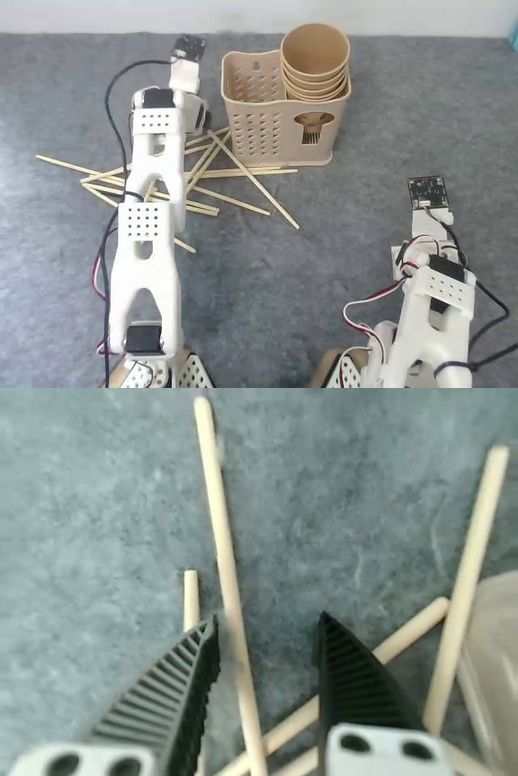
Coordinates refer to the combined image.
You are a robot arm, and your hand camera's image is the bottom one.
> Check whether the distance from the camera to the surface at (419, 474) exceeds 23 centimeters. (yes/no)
No
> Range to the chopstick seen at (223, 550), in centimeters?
About 14.4 centimeters.
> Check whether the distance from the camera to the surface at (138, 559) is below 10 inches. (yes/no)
Yes
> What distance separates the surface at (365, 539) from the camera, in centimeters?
Roughly 14.4 centimeters from the viewpoint.
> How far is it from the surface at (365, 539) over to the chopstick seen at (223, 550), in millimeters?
Around 55 millimeters, point to point.
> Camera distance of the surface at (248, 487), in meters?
0.144 meters.
